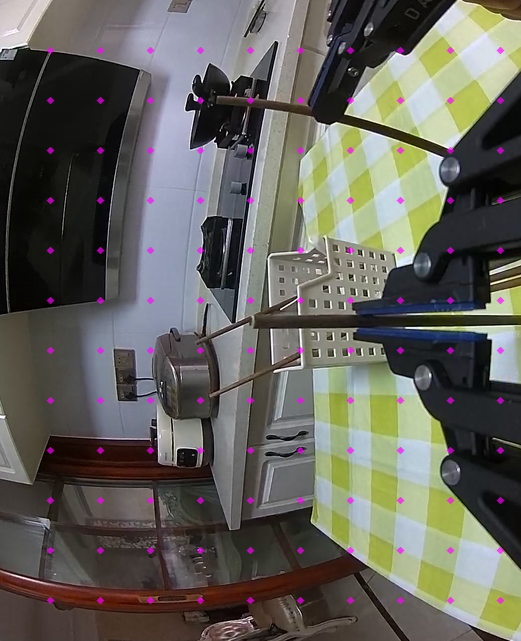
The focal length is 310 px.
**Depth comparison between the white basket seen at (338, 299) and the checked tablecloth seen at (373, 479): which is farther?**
checked tablecloth

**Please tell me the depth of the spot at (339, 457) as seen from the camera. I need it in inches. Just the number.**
18.7

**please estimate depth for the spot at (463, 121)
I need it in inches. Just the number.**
9.3

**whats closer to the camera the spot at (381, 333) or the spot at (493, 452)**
spot at (493, 452)

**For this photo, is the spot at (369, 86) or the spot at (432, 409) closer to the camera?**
spot at (432, 409)

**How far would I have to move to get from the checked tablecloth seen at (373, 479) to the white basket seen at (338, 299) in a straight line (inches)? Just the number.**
10.7

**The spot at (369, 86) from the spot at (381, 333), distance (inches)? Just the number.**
20.7

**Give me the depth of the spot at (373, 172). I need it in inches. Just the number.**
16.0

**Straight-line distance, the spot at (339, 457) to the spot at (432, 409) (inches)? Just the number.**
18.2

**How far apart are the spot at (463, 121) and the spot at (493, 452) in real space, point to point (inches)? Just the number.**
14.2

